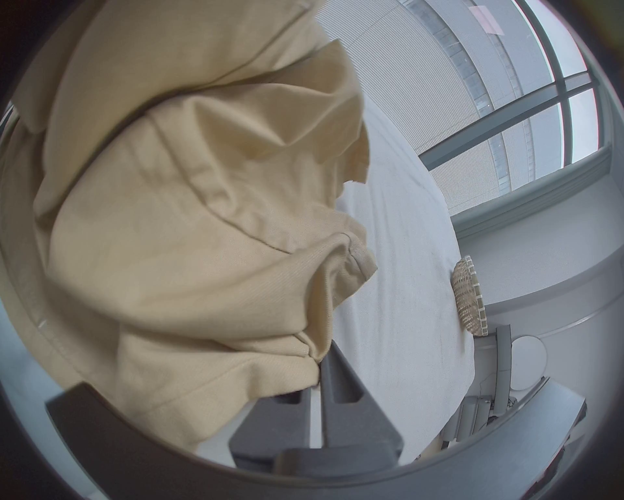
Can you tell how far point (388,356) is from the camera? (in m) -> 0.160 m.
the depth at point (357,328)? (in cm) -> 14.3 cm.
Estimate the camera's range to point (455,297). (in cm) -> 40.7 cm.
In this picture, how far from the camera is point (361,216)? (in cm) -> 20.3 cm.
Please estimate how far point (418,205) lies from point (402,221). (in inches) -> 7.4 in.
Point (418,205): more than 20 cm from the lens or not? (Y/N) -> Y.
